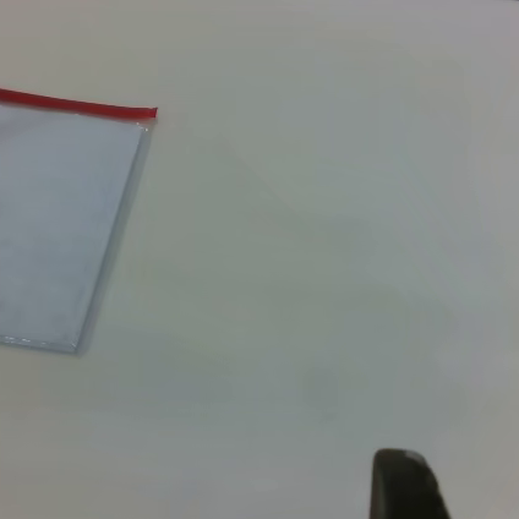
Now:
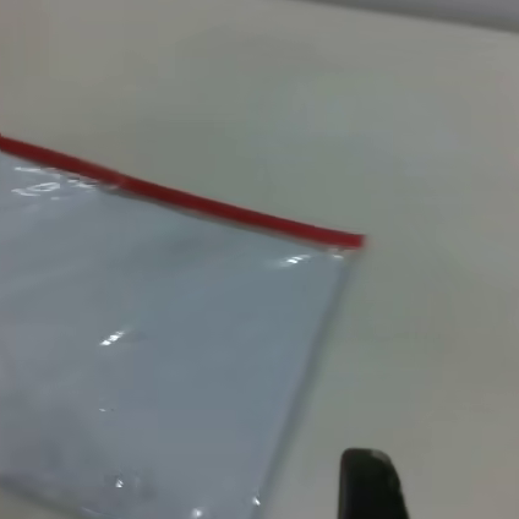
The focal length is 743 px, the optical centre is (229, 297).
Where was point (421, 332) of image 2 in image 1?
[205, 173]
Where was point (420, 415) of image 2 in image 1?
[210, 227]
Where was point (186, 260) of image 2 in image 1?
[8, 138]
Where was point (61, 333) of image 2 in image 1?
out of view
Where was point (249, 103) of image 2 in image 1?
[48, 24]
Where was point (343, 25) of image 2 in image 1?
out of view
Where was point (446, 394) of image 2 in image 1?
[228, 211]
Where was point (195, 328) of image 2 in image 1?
[22, 187]
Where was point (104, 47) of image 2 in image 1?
out of view
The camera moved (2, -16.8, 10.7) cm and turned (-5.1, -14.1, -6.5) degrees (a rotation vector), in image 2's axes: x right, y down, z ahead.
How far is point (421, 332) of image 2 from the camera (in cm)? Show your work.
Same point in image 1: (205, 173)
Lens distortion: small
With the camera's turn undone = (205, 173) rotated by (5.1, 14.1, 6.5) degrees = (410, 108)
Parallax in y = 108 − 332 = -224 px
Pixels from centre = 108 − 297 = -189 px
Depth = (focal length × move down − pixels from centre × move ahead) / parallax = (743 × (-16.8) − (-189) × 10.7) / (-224) = (-12482.4 − (-2022.3)) / (-224) = -10460.1 / (-224) = 46.7 cm
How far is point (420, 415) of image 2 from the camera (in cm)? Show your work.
Same point in image 1: (210, 227)
Lens distortion: small
With the camera's turn undone = (210, 227) rotated by (5.1, 14.1, 6.5) degrees = (409, 166)
Parallax in y = 166 − 415 = -249 px
Pixels from centre = 166 − 297 = -131 px
Depth = (focal length × move down − pixels from centre × move ahead) / parallax = (743 × (-16.8) − (-131) × 10.7) / (-249) = (-12482.4 − (-1401.7)) / (-249) = -11080.7 / (-249) = 44.5 cm
